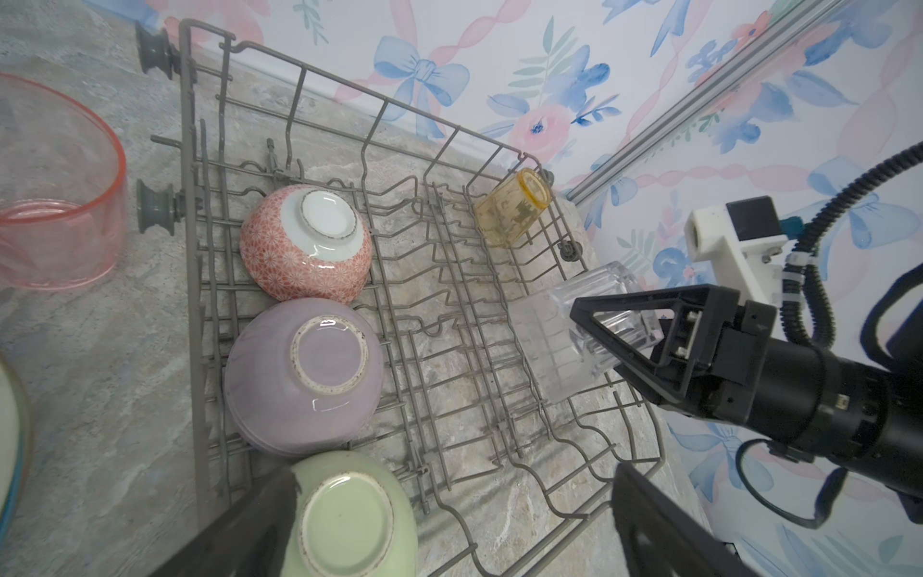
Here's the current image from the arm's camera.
Input: If I flick the pink bowl at (304, 244) sideways toward whichever left-or-right border of the image is closest, does it go right or left?
Output: left
Input: Suppose the picture is shown in a mirror. Does the pink bowl at (304, 244) then appear on the right?
Output: yes
